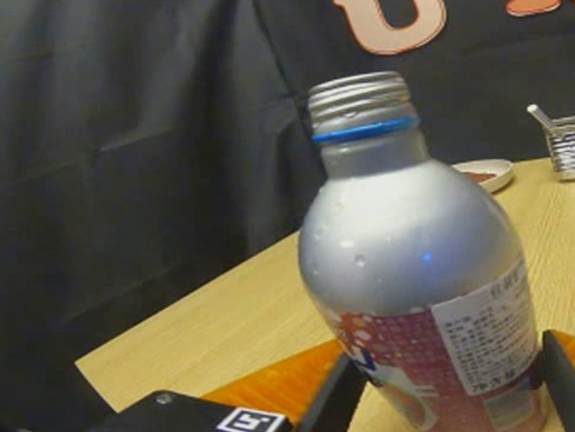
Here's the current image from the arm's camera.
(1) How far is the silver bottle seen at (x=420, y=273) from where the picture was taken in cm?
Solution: 9.5 cm
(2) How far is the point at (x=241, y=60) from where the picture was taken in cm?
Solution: 120.6 cm
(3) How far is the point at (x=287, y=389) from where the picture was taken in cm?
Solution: 11.3 cm
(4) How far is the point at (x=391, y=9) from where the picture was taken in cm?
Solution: 92.5 cm
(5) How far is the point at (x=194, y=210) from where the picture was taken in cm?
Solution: 113.8 cm
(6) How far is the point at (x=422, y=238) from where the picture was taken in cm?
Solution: 9.6 cm
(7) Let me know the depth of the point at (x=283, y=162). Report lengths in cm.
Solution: 127.4 cm
